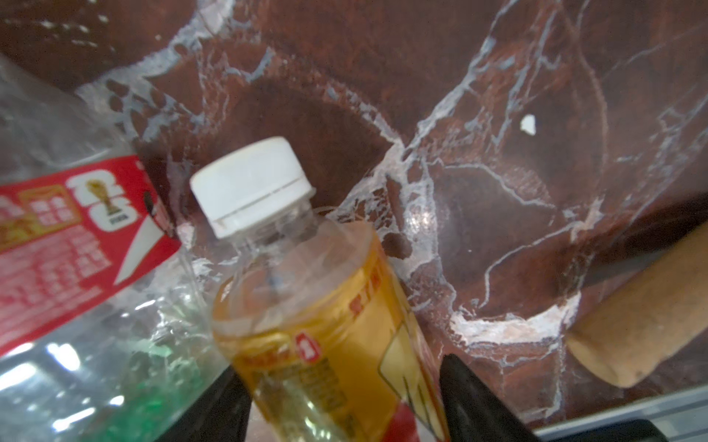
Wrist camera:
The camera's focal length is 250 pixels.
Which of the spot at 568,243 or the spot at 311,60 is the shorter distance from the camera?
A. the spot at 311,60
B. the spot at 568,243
A
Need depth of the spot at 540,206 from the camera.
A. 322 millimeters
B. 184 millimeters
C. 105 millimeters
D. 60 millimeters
C
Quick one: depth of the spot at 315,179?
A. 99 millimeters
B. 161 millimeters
A
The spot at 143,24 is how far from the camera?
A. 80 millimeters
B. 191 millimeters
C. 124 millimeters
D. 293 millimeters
A
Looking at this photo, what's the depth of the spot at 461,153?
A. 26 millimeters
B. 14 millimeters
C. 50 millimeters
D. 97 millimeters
D
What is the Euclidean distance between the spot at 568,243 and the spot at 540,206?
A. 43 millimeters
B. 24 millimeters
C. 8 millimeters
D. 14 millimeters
B
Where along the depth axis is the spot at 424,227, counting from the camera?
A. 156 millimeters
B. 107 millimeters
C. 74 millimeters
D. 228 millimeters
B
